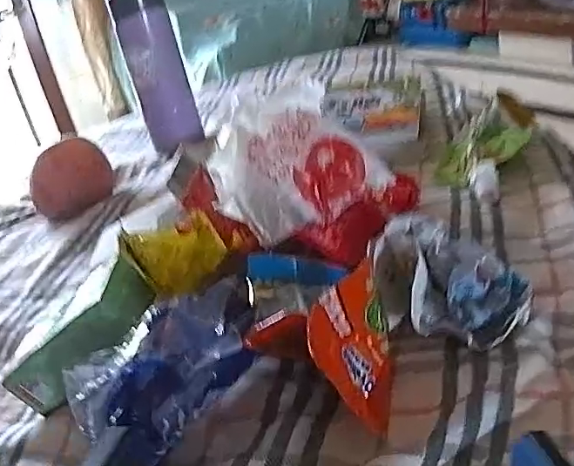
> How far is the spot at pixel (298,273) from me, looking through this camera?
23.1cm.
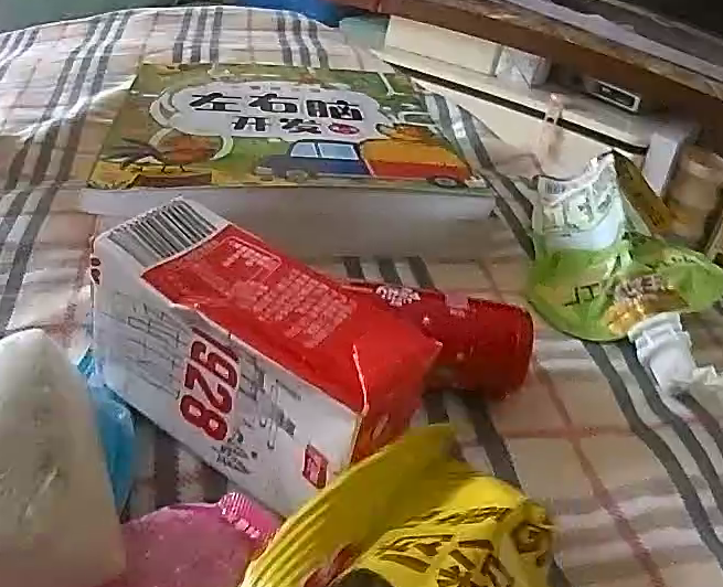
> How far is the spot at pixel (708,236) from me, looking through this camera?
110.4cm.
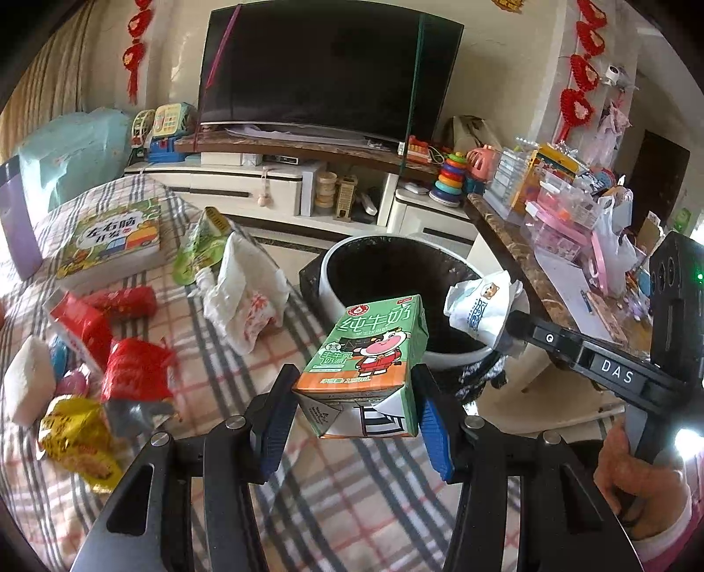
> How far is the spot at pixel (231,204) from me, looking through this camera?
110.6cm.
